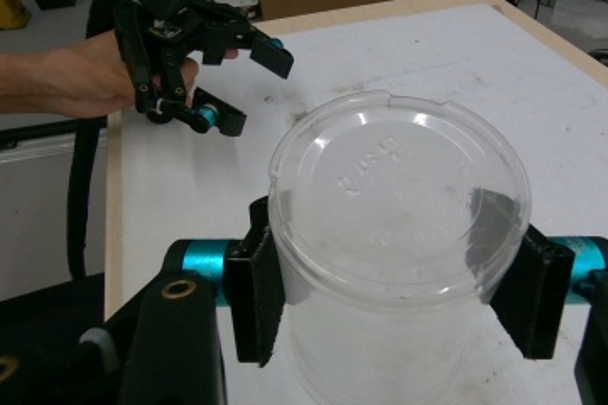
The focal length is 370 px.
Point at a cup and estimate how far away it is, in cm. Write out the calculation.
Pixel: (399, 196)
Edges: (277, 248), (517, 248)
Size in the image = 517 - 277 = 240 px
True size ≈ 5.1 cm
Depth = focal length · true size / size in the image = 370 · 5.1 / 240 = 7.9 cm
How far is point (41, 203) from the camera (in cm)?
106.2
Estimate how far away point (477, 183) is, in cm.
8.5
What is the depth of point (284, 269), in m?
0.086
